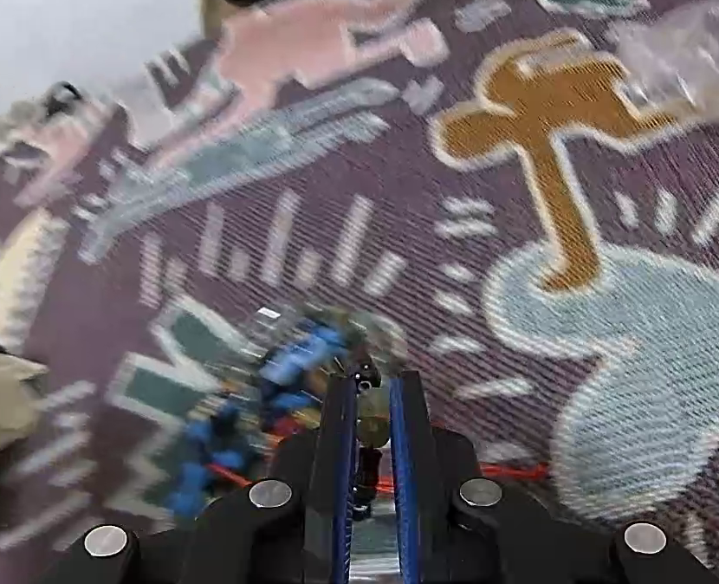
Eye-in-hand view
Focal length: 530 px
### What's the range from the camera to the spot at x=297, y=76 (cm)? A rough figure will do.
37 cm or so.

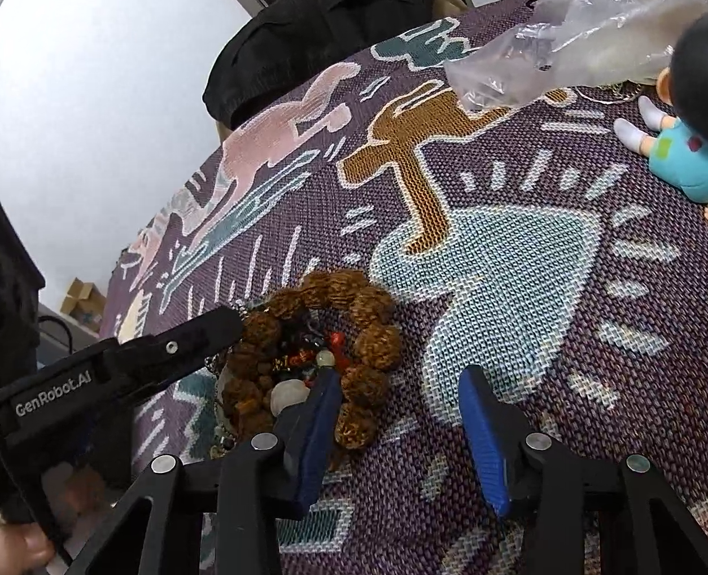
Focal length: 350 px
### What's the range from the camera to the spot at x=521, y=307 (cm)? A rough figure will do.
12 cm or so.

